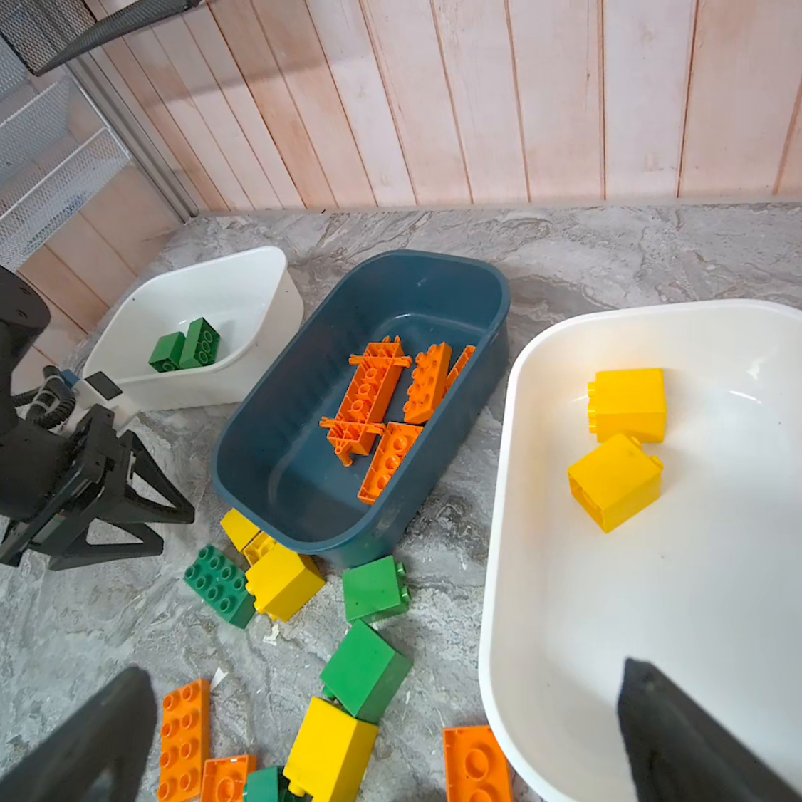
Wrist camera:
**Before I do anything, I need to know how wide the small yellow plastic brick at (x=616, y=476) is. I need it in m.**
0.046 meters.

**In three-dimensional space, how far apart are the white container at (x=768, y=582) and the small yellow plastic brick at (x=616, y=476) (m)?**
0.085 meters.

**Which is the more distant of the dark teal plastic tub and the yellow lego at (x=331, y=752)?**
The dark teal plastic tub.

